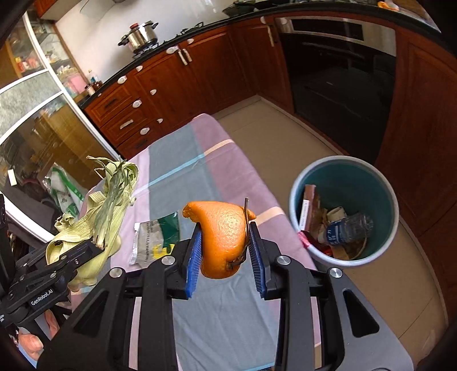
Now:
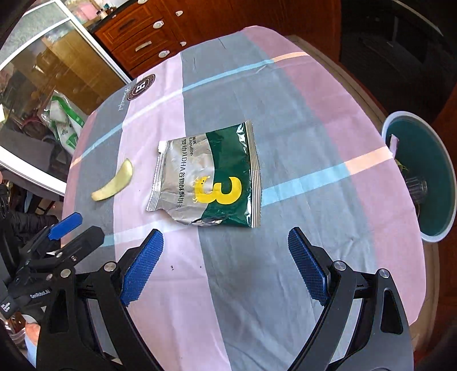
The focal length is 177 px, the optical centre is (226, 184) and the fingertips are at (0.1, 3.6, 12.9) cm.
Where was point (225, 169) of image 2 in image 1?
[168, 240]
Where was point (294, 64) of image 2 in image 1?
[217, 155]
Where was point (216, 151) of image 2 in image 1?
[163, 229]
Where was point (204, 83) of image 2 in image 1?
[161, 179]
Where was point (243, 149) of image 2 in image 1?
[176, 228]
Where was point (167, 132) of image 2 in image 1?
[140, 217]
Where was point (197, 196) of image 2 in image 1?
[155, 255]
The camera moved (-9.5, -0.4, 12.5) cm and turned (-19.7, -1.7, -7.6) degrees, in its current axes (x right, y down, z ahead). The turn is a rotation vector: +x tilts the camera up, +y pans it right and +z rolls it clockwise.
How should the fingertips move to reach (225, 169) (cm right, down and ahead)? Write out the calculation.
In image 1: (168, 240)
Lens distortion: too large to triangulate
Estimated depth ≈ 17.2 cm
Right of the camera = (x − centre x) × depth / focal length = (225 − 226) × 17.2 / 177 = -0.1 cm
Down from the camera = (y − centre y) × depth / focal length = (169 − 184) × 17.2 / 177 = -1.5 cm
Offset = (right, down, depth) − fingertips = (-0.1, -1.5, 17.2) − (0.1, 3.6, 12.9) = (-0.2, -5.1, 4.3) cm
Between the fingers? no
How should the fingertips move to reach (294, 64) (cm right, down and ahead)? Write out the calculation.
In image 1: (217, 155)
Lens distortion: too large to triangulate
Estimated depth ≈ 20.7 cm
Right of the camera ≈ 10.4 cm
Down from the camera ≈ -18.3 cm
Offset = (right, down, depth) − fingertips = (10.4, -18.3, 20.7) − (0.1, 3.6, 12.9) = (10.3, -21.9, 7.8) cm
Between the fingers? no
